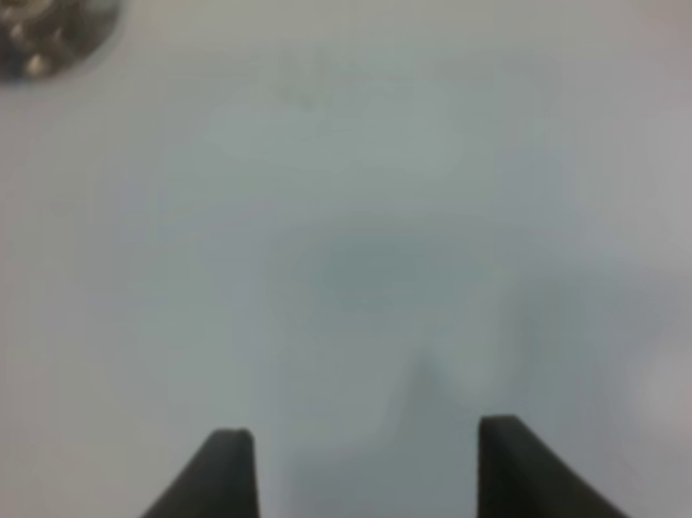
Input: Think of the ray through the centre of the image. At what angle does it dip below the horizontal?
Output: 68°.
